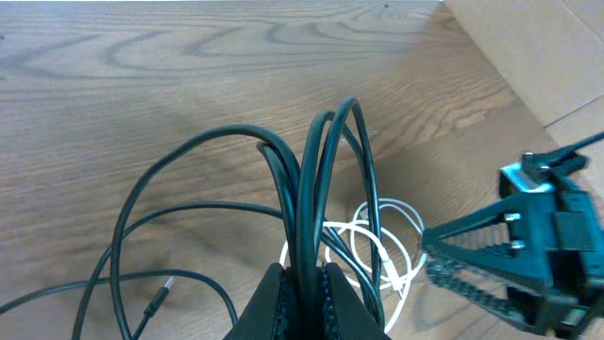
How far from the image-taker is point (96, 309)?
0.27 meters

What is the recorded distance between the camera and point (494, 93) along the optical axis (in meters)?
0.68

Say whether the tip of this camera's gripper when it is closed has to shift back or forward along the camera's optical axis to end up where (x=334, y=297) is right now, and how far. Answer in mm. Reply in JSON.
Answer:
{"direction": "back", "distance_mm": 25}

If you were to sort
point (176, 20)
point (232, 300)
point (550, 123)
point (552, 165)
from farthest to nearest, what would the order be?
point (550, 123) > point (176, 20) > point (232, 300) > point (552, 165)

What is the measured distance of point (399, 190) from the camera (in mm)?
455

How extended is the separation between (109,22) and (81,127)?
0.17 metres

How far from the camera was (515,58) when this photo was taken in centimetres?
70.3

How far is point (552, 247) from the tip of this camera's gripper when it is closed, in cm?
17.1

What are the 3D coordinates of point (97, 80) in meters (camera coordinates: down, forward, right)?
(-0.108, 0.365, -0.249)

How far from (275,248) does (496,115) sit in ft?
1.87

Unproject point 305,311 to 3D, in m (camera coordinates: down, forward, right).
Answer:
(0.037, 0.080, 0.000)

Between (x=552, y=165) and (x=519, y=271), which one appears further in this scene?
(x=552, y=165)

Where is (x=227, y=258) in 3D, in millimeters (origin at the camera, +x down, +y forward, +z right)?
(93, 326, -81)

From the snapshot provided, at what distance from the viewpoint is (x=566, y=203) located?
0.19 meters

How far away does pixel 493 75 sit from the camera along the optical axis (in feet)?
2.38

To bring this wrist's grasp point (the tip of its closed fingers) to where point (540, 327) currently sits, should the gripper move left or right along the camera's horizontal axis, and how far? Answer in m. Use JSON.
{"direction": "right", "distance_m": 0.164}

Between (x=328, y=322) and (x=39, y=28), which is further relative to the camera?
(x=39, y=28)

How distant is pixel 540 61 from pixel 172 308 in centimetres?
83.3

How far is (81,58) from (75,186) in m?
0.17

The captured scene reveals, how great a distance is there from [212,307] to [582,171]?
31.11 inches

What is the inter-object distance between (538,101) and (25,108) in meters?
0.91

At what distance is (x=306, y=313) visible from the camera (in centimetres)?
8.0

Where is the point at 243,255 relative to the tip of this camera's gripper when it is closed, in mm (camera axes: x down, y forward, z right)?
(58, 238, -66)

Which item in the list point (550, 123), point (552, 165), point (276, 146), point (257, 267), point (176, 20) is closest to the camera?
point (276, 146)

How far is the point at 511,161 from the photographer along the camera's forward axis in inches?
23.19

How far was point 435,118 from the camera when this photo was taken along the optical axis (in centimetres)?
56.5

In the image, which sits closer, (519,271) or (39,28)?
(519,271)
